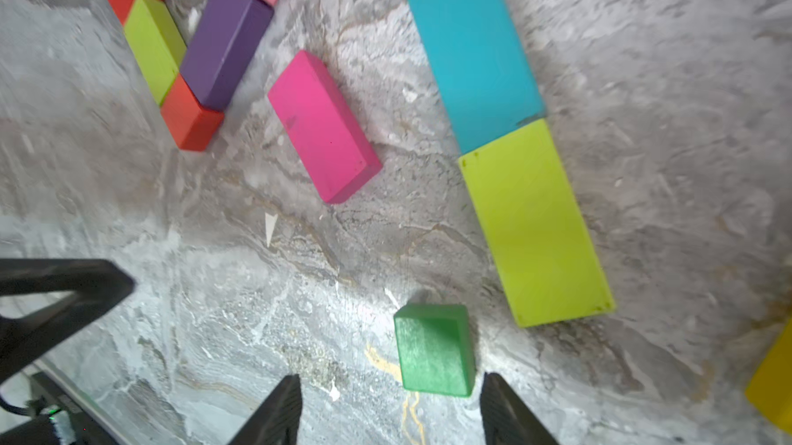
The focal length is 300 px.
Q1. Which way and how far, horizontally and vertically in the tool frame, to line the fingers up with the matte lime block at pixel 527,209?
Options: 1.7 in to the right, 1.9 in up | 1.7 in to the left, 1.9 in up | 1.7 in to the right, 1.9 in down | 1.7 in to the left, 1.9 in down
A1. 1.7 in to the right, 1.9 in up

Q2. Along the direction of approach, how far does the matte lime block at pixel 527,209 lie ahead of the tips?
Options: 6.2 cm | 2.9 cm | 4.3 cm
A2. 2.9 cm

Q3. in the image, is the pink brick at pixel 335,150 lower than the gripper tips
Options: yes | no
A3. no

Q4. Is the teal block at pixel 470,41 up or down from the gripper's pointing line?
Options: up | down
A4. up

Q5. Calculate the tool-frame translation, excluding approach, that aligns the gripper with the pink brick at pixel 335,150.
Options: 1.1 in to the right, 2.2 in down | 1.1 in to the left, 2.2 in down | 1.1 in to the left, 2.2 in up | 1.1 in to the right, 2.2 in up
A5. 1.1 in to the left, 2.2 in up

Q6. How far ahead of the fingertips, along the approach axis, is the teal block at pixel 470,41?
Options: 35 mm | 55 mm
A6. 55 mm

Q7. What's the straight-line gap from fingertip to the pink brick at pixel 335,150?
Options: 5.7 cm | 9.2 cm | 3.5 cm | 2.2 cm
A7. 9.2 cm

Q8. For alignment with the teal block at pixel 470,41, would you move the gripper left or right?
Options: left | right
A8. right

